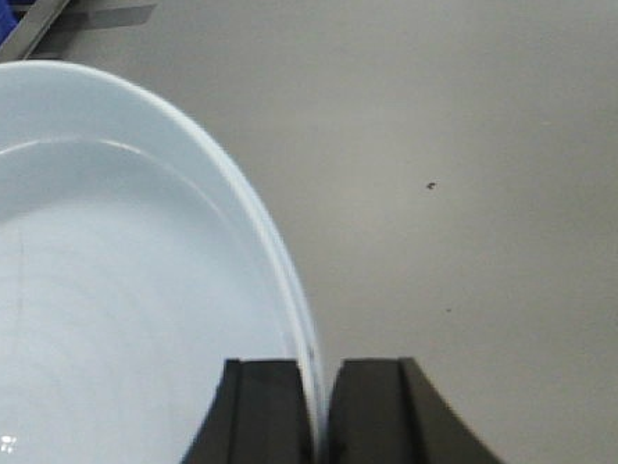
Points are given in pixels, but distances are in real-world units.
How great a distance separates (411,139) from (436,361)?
621 millimetres

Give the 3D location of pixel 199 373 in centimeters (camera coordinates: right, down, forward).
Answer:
(-2.3, 2.9, 14.5)

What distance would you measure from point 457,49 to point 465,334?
35.87 inches

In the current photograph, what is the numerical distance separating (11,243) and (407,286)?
1280 mm

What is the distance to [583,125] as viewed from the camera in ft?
5.196

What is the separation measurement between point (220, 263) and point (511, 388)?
3.837 feet

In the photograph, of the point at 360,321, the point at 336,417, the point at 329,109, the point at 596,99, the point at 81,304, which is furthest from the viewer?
the point at 329,109

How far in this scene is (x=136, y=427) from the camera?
149 millimetres

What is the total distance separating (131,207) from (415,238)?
135.8cm

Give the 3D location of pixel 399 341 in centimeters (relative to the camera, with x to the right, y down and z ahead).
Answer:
(17.4, 21.1, 133.3)

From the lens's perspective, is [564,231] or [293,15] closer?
[564,231]

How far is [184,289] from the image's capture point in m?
0.148

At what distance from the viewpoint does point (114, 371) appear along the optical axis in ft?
0.498

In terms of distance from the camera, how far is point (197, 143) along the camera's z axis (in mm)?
135

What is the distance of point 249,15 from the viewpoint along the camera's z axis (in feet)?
7.411

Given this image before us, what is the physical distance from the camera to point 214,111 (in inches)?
77.02

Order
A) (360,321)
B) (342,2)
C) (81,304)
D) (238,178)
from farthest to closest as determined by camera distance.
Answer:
(342,2), (360,321), (81,304), (238,178)

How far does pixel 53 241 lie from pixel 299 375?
0.082 metres

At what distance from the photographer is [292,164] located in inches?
68.21

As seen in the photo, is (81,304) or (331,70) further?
(331,70)

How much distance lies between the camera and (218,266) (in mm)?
145

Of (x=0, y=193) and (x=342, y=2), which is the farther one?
(x=342, y=2)

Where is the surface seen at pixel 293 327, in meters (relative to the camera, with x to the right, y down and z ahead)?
(-0.003, 0.016, 0.115)
